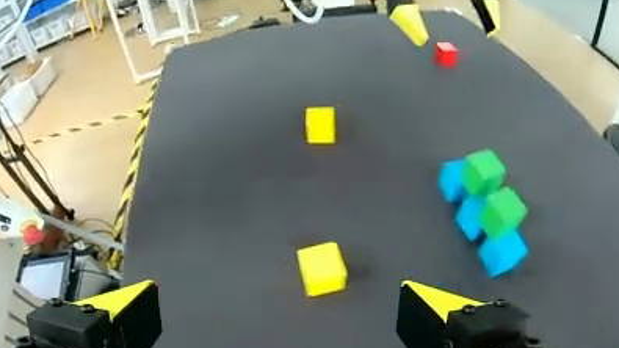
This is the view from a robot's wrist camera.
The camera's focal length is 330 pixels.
Question: Let's figure out how wide the yellow cube at (x=320, y=264) is. (Unit: cm) Reply in plain English.
Answer: The yellow cube at (x=320, y=264) has a width of 3.4 cm.

Question: what is distance of the bright blue cube at (x=502, y=253) to the camera
(Unit: cm) Reply in plain English.
Answer: The camera is separated from the bright blue cube at (x=502, y=253) by 23.2 cm.

Question: How much is the distance from the yellow cube at (x=320, y=264) to the bright blue cube at (x=502, y=253)? (Unit: cm) Reply in plain English.
Answer: The real-world distance between the yellow cube at (x=320, y=264) and the bright blue cube at (x=502, y=253) is approximately 15.6 cm.

Question: Which is closest to the camera between the red cube at (x=445, y=55) and the yellow cube at (x=320, y=264)? Reply in plain English.
Answer: Of the red cube at (x=445, y=55) and the yellow cube at (x=320, y=264), the one in front from the camera's view is the yellow cube.

